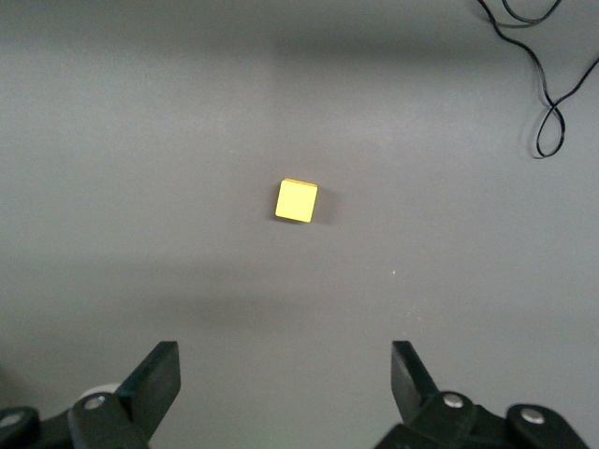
<question>Find the real distance, not the image one, between the point at (156, 193) and the block seen at (297, 201). A rough figure will do.</question>
<answer>9 in</answer>
<question>Please tell me the depth of the block seen at (297, 201) as seen from the camera. A rough figure will do.</question>
<answer>20 in</answer>
<question>Give me the range from the camera to the point at (524, 360). A rough figure will do.</question>
<answer>23 in</answer>
<question>At what distance from the camera does the point at (156, 193) appear? A rough figure will do.</question>
<answer>22 in</answer>
<question>What's the distance from my viewpoint to the point at (484, 124)? A rough figure will do.</question>
<answer>21 in</answer>
<question>Distance of the point at (397, 299) from the lens? A rough figure will do.</question>
<answer>23 in</answer>
<question>What's the straight distance from the point at (524, 360) over to the point at (361, 182)? A rough figure will do.</question>
<answer>16 in</answer>
